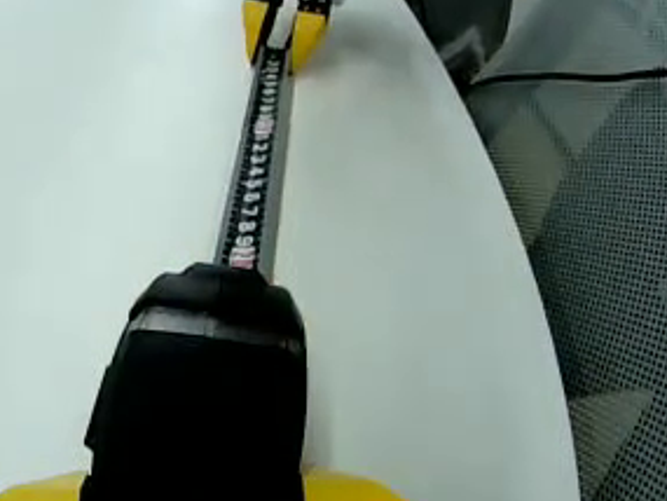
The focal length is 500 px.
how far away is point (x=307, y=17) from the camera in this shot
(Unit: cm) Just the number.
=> 35.2
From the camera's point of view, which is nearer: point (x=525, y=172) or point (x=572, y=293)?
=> point (x=572, y=293)
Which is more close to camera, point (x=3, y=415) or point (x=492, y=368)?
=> point (x=3, y=415)
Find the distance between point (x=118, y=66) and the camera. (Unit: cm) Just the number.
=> 31.9
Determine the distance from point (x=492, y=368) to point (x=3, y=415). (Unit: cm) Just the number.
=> 20.8
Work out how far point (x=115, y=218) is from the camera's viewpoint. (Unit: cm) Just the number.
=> 22.4
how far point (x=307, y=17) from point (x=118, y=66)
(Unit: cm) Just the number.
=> 15.0
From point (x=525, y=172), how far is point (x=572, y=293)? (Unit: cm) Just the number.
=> 10.2
